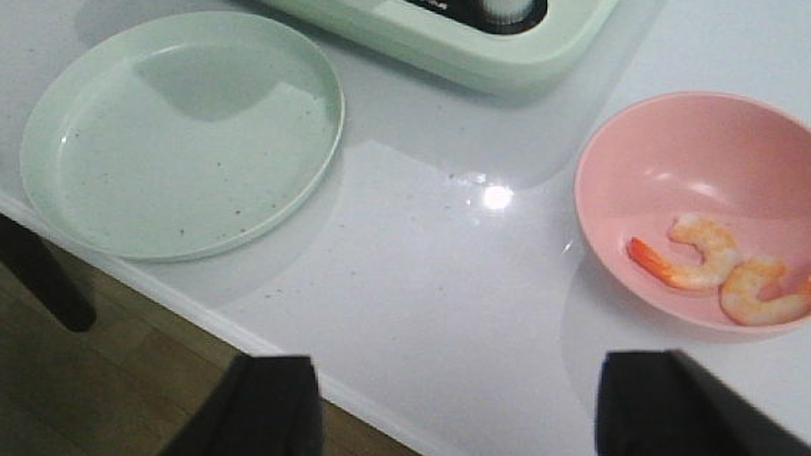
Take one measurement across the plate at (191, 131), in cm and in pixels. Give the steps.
True size: about 18.3 cm
Edge pixels: (27, 189), (338, 85)
Size in the image = sqrt((338 - 27)^2 + (189 - 85)^2) = 328 px
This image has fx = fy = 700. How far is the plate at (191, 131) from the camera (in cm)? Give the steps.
Distance from the camera = focal length * true size / size in the image = 700 * 18.3 / 328 = 39.1 cm
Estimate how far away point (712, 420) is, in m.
0.090
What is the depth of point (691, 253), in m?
0.375
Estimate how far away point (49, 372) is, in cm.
121.4
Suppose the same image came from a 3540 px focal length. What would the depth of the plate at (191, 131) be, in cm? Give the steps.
Distance from the camera = focal length * true size / size in the image = 3540 * 18.3 / 328 = 197.5 cm
